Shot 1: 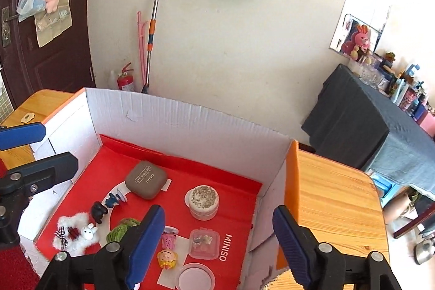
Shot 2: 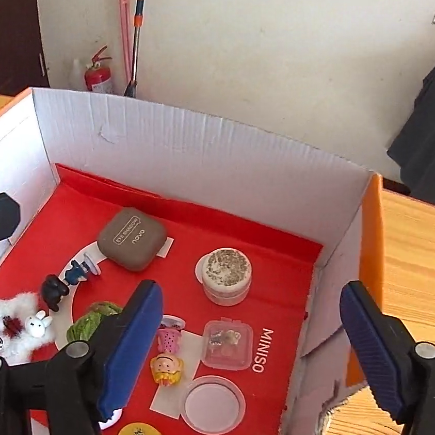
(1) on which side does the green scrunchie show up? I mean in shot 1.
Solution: left
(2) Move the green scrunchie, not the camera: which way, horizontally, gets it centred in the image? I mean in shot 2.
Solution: right
